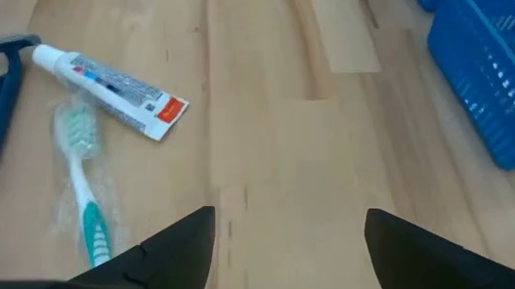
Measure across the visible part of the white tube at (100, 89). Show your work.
Actual size ≈ 10.4 cm
Endpoints: (32, 59), (175, 122)
Size in the image = sqrt((175 - 32)^2 + (122 - 59)^2) = 156 px
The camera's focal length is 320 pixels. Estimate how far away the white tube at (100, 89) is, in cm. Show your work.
Depth = focal length * actual size / size in the image = 320 * 10.4 / 156 = 21.3 cm
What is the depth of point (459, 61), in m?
0.238
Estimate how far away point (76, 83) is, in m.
0.204
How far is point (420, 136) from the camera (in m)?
0.224
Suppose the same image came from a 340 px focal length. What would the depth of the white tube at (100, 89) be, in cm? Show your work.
Depth = focal length * actual size / size in the image = 340 * 10.4 / 156 = 22.7 cm
